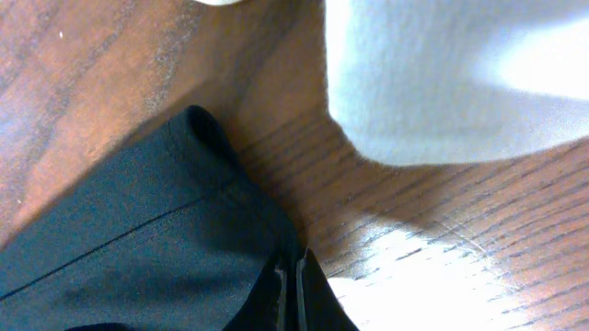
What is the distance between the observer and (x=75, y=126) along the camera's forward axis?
0.102m

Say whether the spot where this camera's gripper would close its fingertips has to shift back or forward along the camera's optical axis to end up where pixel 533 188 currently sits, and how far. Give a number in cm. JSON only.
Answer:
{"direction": "back", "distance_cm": 1.7}

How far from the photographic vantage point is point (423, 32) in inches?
2.84

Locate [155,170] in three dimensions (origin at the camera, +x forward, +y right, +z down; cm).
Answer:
(9.9, -4.5, 0.2)

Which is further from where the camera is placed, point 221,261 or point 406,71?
point 221,261

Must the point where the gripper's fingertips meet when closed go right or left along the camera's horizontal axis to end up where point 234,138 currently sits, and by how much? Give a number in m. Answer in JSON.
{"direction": "left", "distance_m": 0.017}

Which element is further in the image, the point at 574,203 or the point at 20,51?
the point at 20,51

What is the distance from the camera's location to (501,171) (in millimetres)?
78

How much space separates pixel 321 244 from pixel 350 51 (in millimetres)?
58

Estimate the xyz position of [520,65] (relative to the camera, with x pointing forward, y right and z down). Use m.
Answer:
(0.070, 0.054, -0.023)

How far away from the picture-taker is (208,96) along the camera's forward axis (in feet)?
0.294

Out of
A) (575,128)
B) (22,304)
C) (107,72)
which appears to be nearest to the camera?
(575,128)

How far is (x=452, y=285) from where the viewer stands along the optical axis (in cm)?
8.9

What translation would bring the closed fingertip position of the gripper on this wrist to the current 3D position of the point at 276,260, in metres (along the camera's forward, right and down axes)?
(-0.011, -0.004, -0.008)

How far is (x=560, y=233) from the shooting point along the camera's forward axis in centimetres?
7.9

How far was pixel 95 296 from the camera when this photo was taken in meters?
0.118

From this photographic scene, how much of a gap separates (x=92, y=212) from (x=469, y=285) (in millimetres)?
129

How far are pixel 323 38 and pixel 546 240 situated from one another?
0.081 meters

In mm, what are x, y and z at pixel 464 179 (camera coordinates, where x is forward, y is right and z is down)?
(81, 47, 4)

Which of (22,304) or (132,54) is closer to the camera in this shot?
(132,54)

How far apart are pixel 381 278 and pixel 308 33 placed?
0.249 ft

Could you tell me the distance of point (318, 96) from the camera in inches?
3.27

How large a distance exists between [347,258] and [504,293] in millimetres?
46

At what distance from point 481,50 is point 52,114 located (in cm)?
13.3

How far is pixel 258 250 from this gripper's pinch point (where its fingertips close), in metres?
0.013

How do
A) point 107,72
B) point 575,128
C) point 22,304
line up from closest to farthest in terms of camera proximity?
point 575,128 → point 107,72 → point 22,304

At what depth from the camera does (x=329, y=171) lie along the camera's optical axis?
8.8 centimetres
